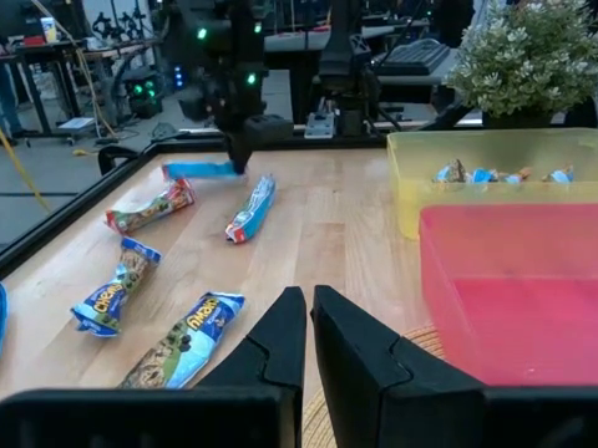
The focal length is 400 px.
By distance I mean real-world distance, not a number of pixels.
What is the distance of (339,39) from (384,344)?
2.193ft

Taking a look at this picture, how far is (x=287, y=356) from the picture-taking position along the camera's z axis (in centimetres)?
6.7

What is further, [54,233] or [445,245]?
[54,233]

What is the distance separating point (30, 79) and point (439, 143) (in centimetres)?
395.9

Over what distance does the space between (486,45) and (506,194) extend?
0.24 meters

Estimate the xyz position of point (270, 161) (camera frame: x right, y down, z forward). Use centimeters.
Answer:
(-5.0, -10.9, 70.2)

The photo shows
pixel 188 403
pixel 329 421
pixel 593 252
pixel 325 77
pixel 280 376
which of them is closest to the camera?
pixel 188 403

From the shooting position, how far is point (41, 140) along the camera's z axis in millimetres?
3941

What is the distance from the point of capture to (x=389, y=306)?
349 mm

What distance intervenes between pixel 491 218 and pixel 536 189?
0.08 m

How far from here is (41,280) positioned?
404mm

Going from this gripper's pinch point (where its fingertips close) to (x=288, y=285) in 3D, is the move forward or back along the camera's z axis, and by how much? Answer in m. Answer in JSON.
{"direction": "forward", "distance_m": 0.271}

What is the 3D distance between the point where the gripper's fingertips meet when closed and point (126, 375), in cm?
21.5

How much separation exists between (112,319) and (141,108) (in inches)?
162.31

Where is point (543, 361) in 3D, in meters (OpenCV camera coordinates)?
(0.170, 0.096, 0.291)

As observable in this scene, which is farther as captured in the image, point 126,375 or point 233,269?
point 233,269

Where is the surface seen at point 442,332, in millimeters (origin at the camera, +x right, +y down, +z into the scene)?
(104, 79, 300)

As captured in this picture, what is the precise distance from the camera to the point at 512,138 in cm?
54.9

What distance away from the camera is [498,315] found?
33.5 centimetres

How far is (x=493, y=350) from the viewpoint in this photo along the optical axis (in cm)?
30.1

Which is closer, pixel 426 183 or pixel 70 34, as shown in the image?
pixel 426 183

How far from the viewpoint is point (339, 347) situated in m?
0.08

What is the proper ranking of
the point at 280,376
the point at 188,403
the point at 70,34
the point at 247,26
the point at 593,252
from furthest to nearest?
the point at 70,34, the point at 247,26, the point at 593,252, the point at 280,376, the point at 188,403

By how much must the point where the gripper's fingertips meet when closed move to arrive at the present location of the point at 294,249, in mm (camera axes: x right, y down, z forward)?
(-7, 8, 329)

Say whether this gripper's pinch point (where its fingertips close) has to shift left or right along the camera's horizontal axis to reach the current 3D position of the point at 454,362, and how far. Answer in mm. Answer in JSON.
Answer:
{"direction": "right", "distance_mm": 101}

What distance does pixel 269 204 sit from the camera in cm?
51.0

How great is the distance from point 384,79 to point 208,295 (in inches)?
33.57
